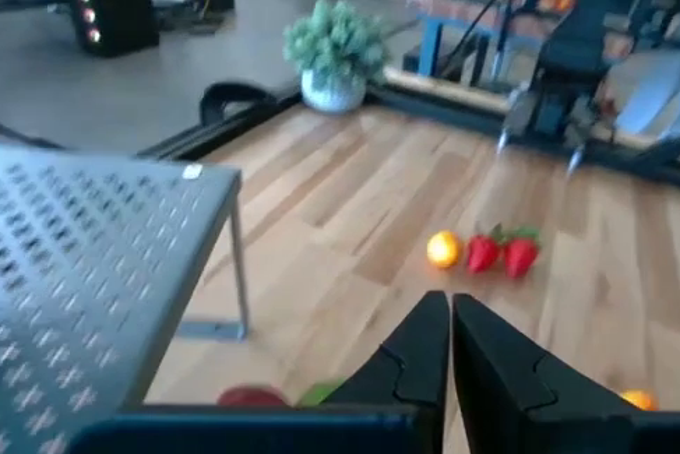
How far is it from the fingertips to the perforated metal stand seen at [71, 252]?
17.3 centimetres

